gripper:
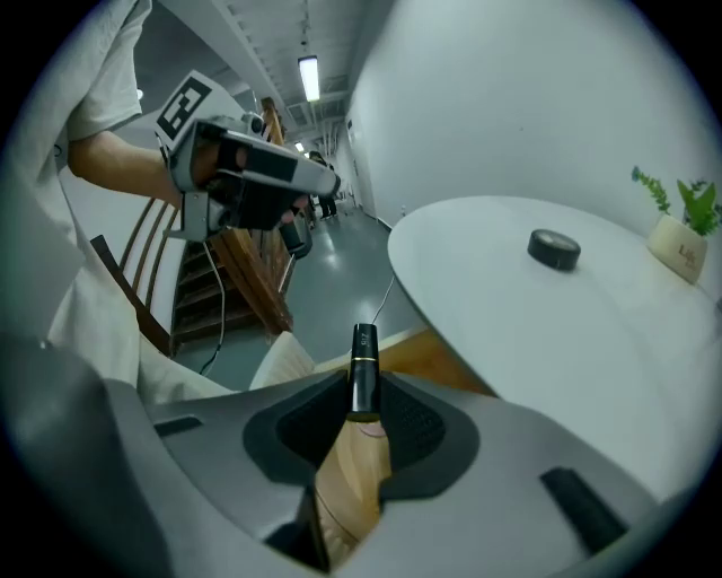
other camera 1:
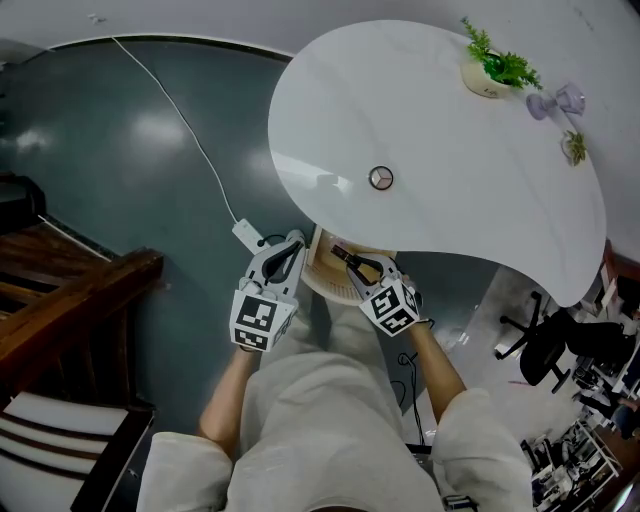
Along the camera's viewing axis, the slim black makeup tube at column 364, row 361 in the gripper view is 4 inches out.
